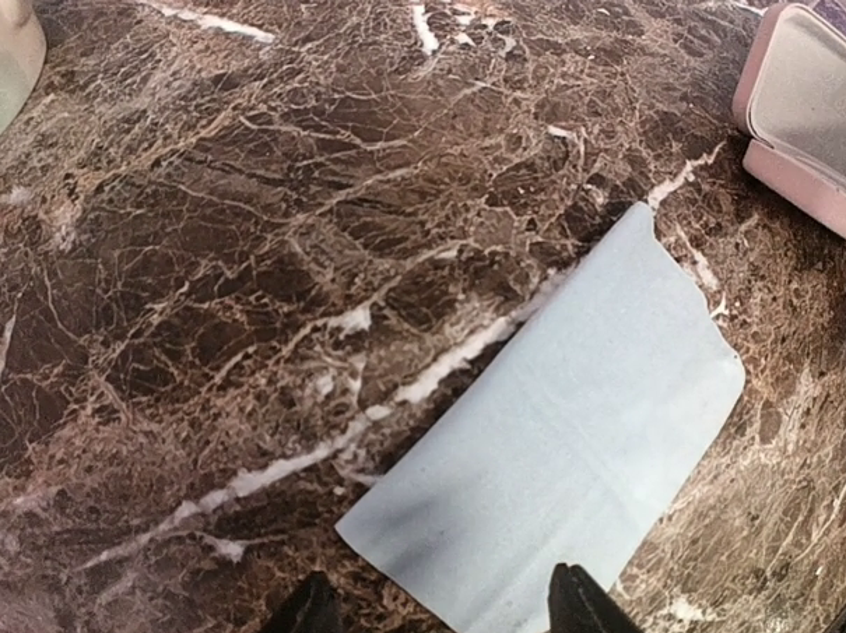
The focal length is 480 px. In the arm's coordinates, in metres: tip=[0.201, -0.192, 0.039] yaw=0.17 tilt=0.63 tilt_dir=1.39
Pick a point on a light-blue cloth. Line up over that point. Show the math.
Light-blue cloth: pixel (569, 446)
Spot straight below the gripper: (421, 556)
Offset right in the picture ≈ 0.045 m
Offset up in the picture ≈ 0.028 m
Picture right, in the arm's axes = (cos(yaw), sin(yaw)) = (cos(0.17), sin(0.17)) = (0.986, 0.169)
Picture up, in the arm's axes = (-sin(yaw), cos(yaw)) = (-0.169, 0.986)
Move = offset right * picture right + offset up * picture up = 0.045 * (0.986, 0.169) + 0.028 * (-0.169, 0.986) = (0.040, 0.035) m
Goal = tip + move = (0.201, -0.192) + (0.040, 0.035) = (0.241, -0.157) m
Distance to move = sqrt(0.040^2 + 0.035^2) = 0.053 m
Already lined up (within 0.02 m)? 0.053 >= 0.02, so no
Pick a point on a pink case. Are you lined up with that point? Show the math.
Pink case: pixel (821, 192)
Spot straight below the gripper: (421, 556)
Offset right in the picture ≈ 0.150 m
Offset up in the picture ≈ 0.112 m
Picture right, in the arm's axes = (cos(yaw), sin(yaw)) = (cos(0.17), sin(0.17)) = (0.986, 0.169)
Picture up, in the arm's axes = (-sin(yaw), cos(yaw)) = (-0.169, 0.986)
Move = offset right * picture right + offset up * picture up = 0.150 * (0.986, 0.169) + 0.112 * (-0.169, 0.986) = (0.129, 0.136) m
Goal = tip + move = (0.201, -0.192) + (0.129, 0.136) = (0.330, -0.056) m
Distance to move = sqrt(0.129^2 + 0.136^2) = 0.187 m
Lined up (within 0.02 m)? 0.187 >= 0.02, so no
